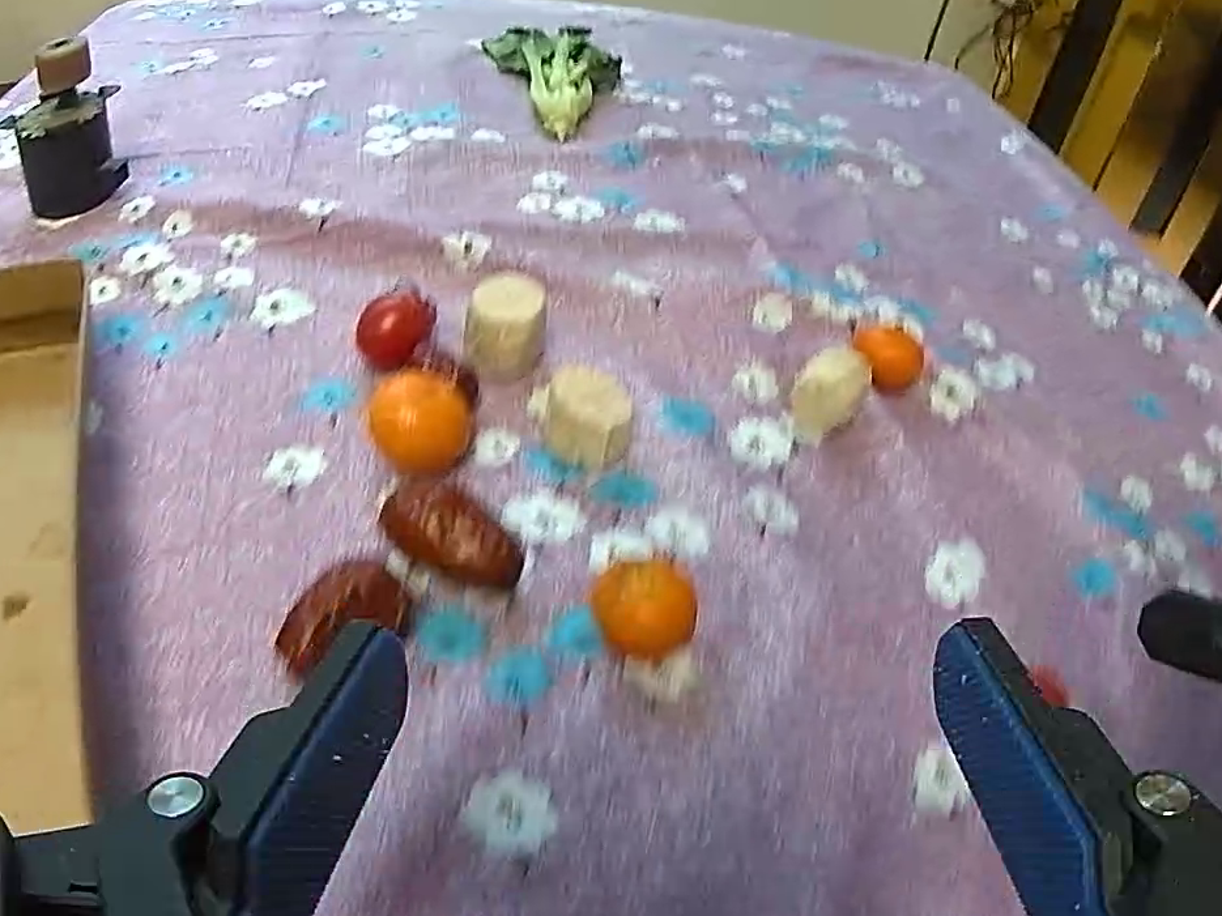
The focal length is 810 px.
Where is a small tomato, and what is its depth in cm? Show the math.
Pixel: (392, 329)
Endpoints: (366, 365), (421, 294)
Size in pixels = √((421 − 366)² + (365 − 294)²) = 90 px
True size ≈ 3.6 cm
Distance = focal length × true size ÷ size in pixels = 810 × 3.6 ÷ 90 = 32.4 cm
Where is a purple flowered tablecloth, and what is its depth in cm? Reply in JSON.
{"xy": [841, 212], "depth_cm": 49.2}
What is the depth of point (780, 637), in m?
0.26
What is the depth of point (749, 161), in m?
0.52
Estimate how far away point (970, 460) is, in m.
0.34
